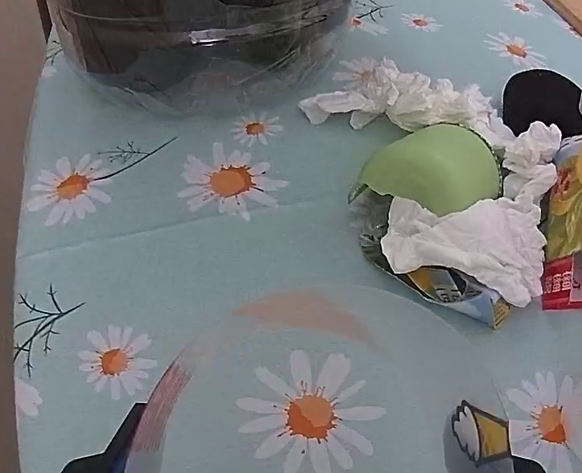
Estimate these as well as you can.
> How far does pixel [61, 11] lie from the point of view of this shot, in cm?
28.6cm
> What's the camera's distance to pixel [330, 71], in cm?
39.2cm
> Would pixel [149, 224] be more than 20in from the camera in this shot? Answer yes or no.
No
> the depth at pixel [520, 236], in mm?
263mm
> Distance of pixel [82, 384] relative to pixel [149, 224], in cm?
10.4cm
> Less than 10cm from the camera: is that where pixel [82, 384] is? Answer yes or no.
No
